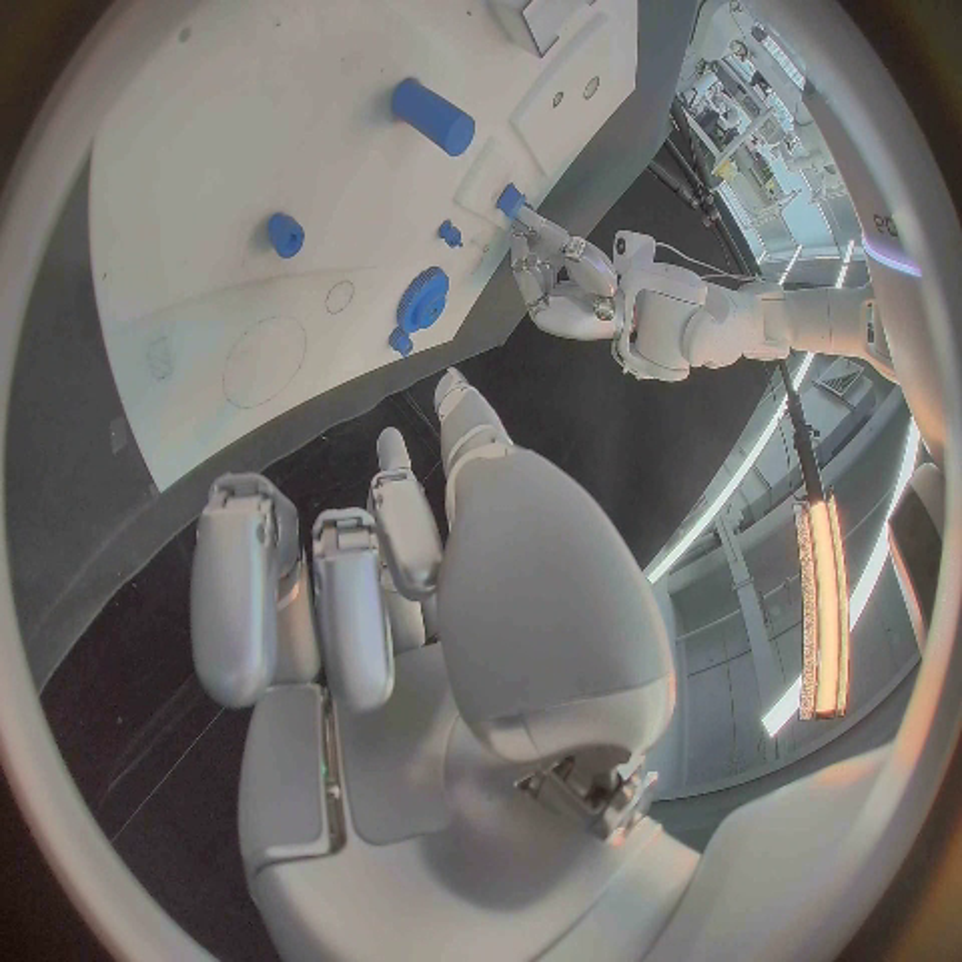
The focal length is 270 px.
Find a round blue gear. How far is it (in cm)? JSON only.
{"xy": [423, 301], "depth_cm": 23.1}
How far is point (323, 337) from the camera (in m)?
0.180
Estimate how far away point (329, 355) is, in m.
0.202
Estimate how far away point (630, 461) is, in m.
0.886
